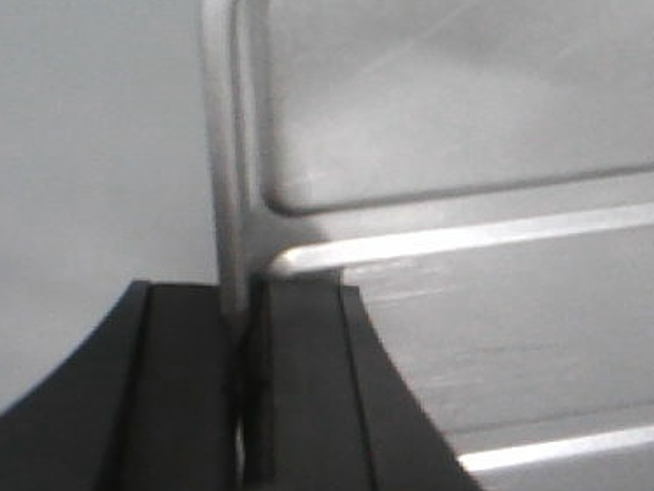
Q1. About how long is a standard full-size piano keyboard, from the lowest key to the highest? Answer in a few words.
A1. About 1.2 metres (4 feet)

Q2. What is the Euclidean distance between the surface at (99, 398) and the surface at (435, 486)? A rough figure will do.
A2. I get 32mm.

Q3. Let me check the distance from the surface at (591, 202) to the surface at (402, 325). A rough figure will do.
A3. It's about 35mm.

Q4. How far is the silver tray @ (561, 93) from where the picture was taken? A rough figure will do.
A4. It's roughly 132mm from the lens.

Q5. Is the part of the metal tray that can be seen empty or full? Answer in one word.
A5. Empty

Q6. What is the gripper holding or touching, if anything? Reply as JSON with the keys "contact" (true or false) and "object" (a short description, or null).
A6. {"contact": true, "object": "rim of a silver metal tray"}

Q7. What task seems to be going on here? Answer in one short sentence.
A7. The gripper seems to be grasping a metal tray by its edge, perhaps to move it.

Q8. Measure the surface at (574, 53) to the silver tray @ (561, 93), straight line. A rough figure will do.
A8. I'd say 6mm.

